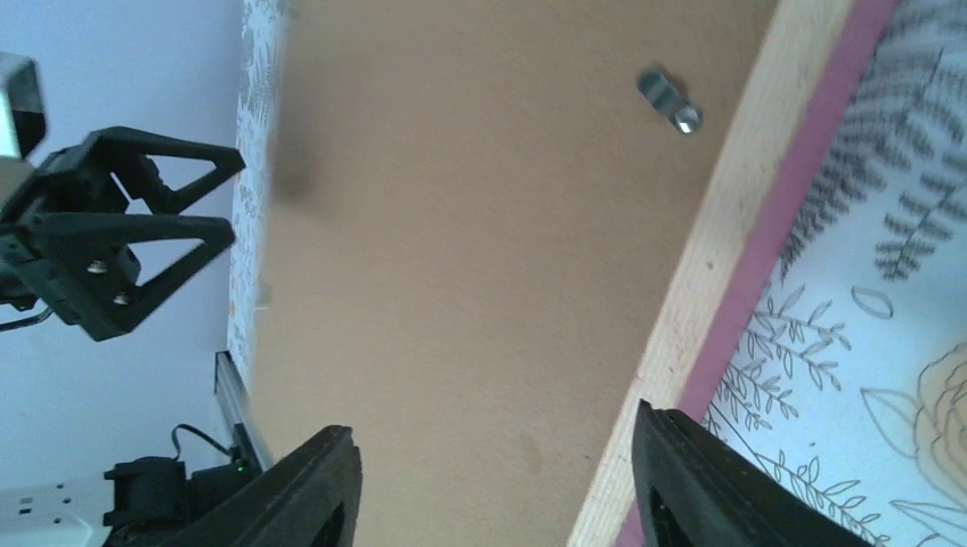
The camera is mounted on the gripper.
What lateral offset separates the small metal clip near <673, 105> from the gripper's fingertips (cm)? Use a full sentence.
Lining my fingers up with the small metal clip near <673, 105> takes a sideways move of 5.4 cm to the right.
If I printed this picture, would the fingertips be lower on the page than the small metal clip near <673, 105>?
Yes.
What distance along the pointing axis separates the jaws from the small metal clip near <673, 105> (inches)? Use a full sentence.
The gripper's remaining advance to be level with the small metal clip near <673, 105> is 3.5 in.
